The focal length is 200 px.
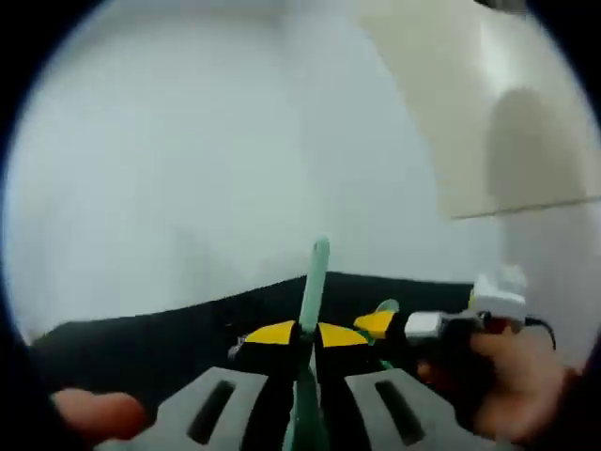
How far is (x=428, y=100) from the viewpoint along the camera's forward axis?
0.353 metres

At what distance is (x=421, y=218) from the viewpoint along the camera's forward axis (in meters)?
0.459

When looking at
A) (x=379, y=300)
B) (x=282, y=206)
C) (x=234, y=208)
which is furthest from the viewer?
(x=282, y=206)

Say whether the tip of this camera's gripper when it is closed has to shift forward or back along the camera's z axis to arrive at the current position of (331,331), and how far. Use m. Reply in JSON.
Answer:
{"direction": "back", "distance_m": 0.028}

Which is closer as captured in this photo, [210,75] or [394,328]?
[394,328]

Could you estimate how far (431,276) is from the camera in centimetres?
44.1

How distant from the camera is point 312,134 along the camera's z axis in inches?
29.57

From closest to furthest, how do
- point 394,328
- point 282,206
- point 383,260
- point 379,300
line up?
1. point 394,328
2. point 379,300
3. point 383,260
4. point 282,206

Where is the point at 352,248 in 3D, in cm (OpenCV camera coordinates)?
(16.4, 6.7, 68.6)

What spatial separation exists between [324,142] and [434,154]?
0.428m

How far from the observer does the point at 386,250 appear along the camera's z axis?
0.568 metres

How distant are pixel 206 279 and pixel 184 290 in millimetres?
90

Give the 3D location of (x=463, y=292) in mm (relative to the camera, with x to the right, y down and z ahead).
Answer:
(352, 141, 323)

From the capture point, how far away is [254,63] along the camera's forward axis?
0.718 m

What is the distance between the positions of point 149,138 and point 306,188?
2.225 feet

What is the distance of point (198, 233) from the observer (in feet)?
1.965

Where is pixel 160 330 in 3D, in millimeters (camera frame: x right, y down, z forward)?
(-361, 250, 345)

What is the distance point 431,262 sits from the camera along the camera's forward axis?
1.449 ft

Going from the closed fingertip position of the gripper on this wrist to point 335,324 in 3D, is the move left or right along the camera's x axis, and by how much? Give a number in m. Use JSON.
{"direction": "right", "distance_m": 0.058}

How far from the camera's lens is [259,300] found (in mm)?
552

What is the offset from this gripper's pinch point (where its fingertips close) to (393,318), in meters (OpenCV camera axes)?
(0.089, 0.038, 0.043)

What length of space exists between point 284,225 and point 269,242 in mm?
91

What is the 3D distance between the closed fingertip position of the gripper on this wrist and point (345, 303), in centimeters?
34.5

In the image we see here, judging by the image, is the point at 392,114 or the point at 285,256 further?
the point at 285,256

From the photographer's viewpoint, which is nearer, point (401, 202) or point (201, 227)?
point (401, 202)

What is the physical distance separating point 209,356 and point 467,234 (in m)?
0.581

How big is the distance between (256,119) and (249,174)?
25.4cm
